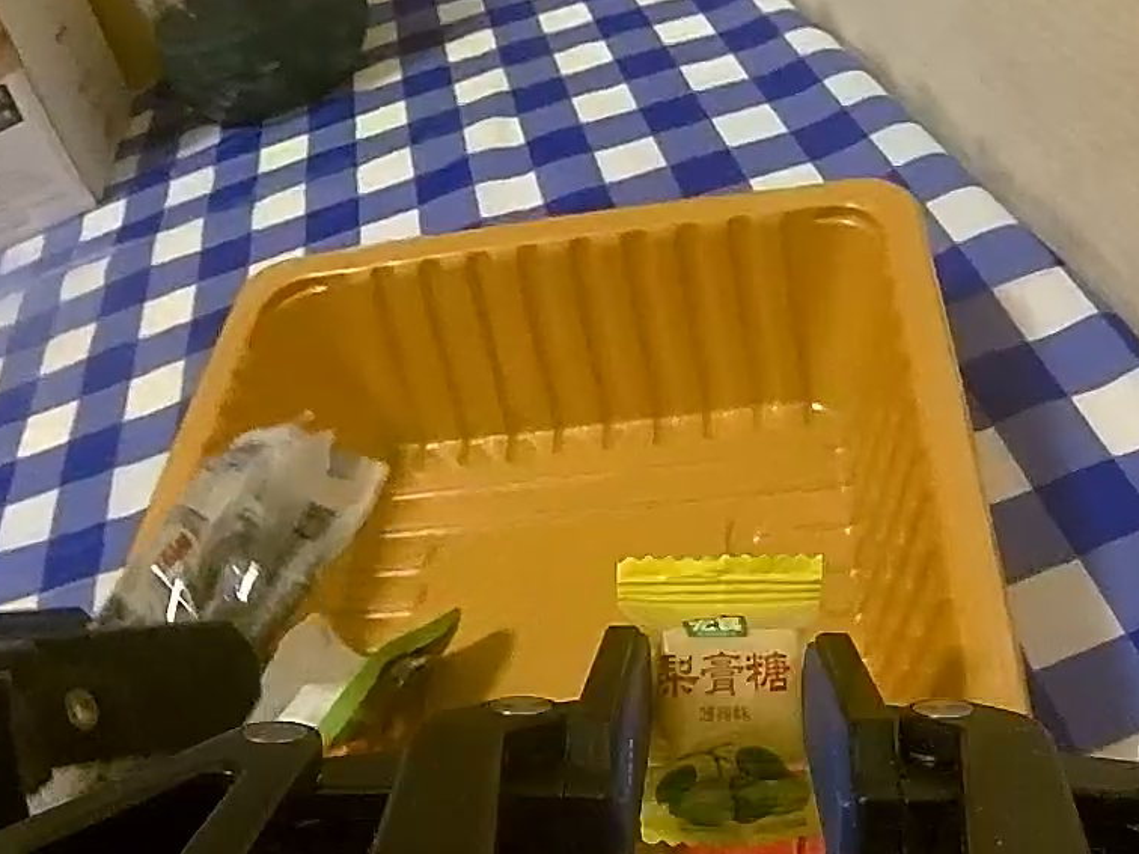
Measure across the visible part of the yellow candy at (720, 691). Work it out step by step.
Actual span ≈ 4.0 cm
Edge pixels: (720, 555), (720, 847)
Apparent span = 847 - 555 = 292 px
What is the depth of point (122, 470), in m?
0.389
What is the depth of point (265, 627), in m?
0.170
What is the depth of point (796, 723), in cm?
14.0
